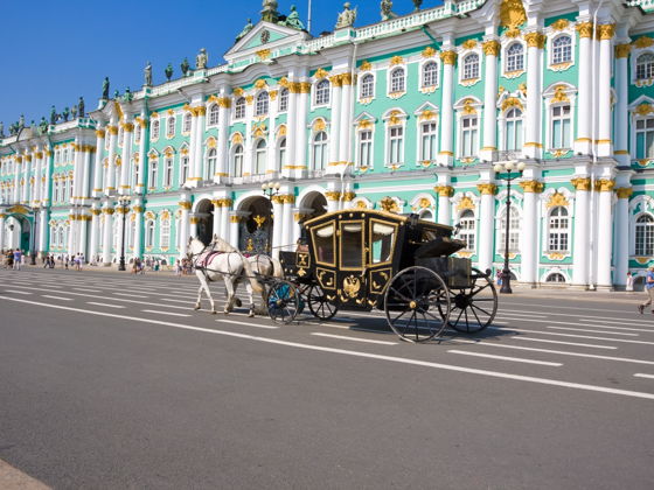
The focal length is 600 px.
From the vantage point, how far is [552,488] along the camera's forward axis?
13.3 feet

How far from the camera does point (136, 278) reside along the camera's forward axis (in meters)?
35.2

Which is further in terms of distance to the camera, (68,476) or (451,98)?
(451,98)

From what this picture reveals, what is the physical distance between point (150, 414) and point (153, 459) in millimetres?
1198

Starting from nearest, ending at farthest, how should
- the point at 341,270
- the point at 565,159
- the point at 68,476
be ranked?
1. the point at 68,476
2. the point at 341,270
3. the point at 565,159

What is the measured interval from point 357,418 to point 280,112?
132 feet

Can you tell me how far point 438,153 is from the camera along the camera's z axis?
35.6 metres

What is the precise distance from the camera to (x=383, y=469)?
4.34 m

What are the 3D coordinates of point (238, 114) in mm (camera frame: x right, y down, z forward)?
(-6887, -10172, 47291)

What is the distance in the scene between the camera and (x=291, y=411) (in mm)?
5807

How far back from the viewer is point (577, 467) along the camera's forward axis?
14.5 ft

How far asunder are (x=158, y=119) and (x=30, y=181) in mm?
28892

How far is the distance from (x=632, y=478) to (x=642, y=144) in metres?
31.7

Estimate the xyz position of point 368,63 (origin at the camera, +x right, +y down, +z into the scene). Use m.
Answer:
(2.71, -11.89, 39.58)

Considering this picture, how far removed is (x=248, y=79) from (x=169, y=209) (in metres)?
13.5

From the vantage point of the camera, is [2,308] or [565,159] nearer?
[2,308]

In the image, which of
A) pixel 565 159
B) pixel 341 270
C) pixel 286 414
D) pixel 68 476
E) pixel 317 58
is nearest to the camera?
pixel 68 476

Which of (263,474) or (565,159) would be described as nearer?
(263,474)

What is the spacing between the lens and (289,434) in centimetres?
509

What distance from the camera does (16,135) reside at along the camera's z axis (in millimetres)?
78485

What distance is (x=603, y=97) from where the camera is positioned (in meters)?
30.5

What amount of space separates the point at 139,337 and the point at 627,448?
7913 millimetres

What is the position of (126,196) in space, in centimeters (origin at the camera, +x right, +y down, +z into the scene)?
(-1827, -442, 5529)
